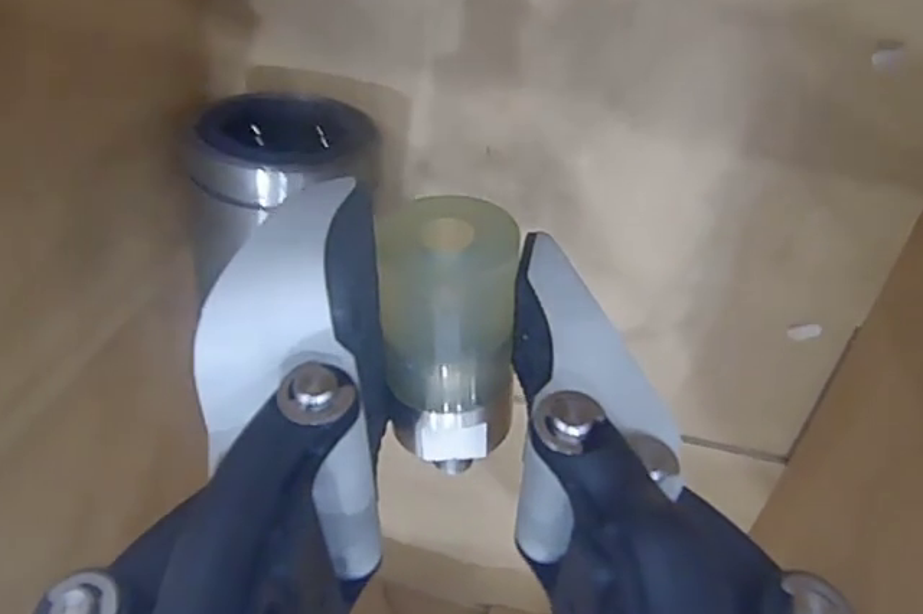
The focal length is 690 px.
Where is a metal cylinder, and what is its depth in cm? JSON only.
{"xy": [254, 152], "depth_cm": 17.2}
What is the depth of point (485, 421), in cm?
12.5
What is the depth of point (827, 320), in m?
0.22
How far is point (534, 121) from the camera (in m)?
0.20
